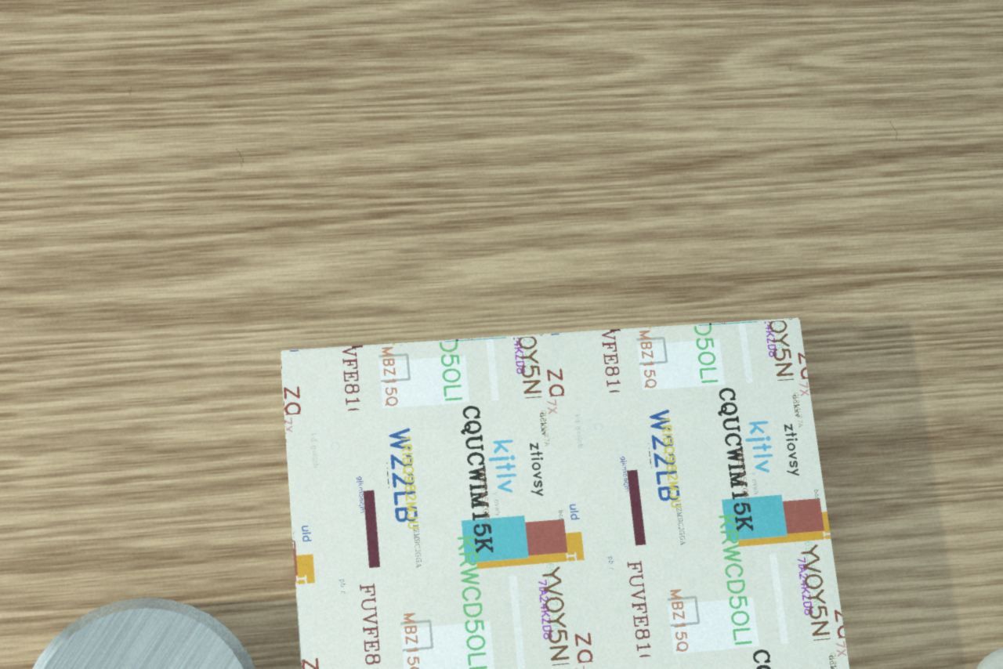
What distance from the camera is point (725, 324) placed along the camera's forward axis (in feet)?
2.074

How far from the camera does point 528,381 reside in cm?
61.6

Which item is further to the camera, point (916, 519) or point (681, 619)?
point (916, 519)

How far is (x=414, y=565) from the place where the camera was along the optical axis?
59.4 centimetres

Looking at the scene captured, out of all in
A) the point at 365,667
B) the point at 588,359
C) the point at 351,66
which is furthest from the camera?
the point at 351,66

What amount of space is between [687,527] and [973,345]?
0.156m

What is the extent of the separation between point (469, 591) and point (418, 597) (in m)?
0.019

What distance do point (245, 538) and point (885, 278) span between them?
0.283 meters

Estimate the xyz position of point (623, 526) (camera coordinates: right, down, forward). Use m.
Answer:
(0.046, 0.073, 0.607)

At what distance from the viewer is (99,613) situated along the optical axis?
56.7 centimetres

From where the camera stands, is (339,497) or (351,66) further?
(351,66)

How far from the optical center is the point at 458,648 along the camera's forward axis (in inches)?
23.17

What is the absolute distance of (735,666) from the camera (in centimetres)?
60.0

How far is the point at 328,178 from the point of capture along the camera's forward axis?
652 mm

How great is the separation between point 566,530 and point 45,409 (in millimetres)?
203

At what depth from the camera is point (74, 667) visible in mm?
560

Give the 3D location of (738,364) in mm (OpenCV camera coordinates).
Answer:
(93, 12, 629)

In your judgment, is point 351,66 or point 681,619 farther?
point 351,66

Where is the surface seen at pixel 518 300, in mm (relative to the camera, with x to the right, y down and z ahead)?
(7, -14, 650)

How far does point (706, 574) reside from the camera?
607 millimetres

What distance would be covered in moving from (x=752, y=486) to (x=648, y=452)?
4.2cm

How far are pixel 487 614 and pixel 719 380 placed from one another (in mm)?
128

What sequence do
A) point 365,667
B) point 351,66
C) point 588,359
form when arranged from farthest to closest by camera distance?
point 351,66 > point 588,359 > point 365,667
